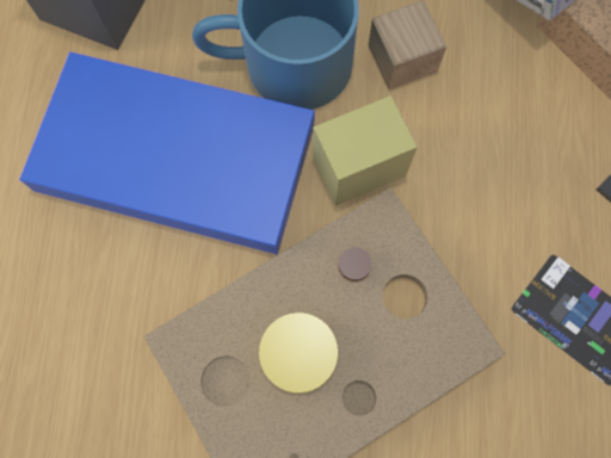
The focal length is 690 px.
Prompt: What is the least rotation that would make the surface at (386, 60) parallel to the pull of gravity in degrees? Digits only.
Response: 2

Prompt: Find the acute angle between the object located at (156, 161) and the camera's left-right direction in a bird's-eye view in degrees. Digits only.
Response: 15

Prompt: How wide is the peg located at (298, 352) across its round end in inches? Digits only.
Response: 2.1

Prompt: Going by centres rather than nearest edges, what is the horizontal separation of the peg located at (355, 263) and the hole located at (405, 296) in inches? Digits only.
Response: 1.6

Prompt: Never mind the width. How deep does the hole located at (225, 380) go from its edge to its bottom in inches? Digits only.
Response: 0.2

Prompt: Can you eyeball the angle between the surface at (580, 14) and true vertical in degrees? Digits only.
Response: 89

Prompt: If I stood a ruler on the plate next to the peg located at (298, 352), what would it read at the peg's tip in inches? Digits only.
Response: 0.5

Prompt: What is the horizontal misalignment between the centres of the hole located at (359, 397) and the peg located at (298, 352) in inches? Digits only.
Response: 2.0

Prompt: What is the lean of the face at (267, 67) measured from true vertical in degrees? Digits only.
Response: 0

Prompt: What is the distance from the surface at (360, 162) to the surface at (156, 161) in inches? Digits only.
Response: 5.9

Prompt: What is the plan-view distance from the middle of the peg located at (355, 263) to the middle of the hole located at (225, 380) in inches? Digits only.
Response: 4.7

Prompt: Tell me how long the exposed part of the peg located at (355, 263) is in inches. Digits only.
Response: 0.4

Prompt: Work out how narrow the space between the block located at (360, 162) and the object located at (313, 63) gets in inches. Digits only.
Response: 1.4

